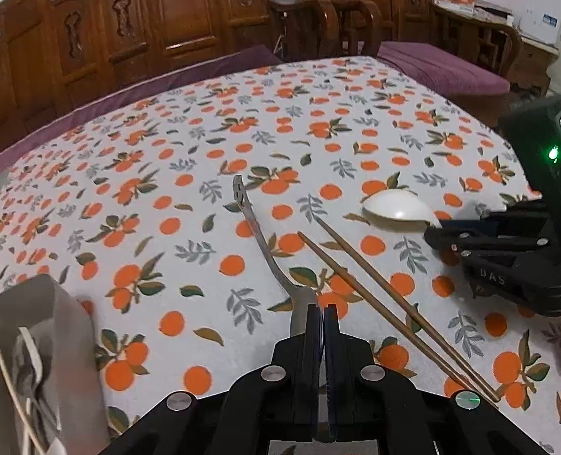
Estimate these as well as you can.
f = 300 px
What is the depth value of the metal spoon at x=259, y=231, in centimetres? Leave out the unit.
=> 26.1
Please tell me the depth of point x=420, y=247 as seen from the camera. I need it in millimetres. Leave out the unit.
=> 235
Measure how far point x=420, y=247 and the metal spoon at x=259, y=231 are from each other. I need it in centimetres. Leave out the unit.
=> 13.9
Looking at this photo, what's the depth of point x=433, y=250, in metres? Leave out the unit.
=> 0.232
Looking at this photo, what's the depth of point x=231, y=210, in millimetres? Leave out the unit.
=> 284
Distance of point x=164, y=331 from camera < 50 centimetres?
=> yes
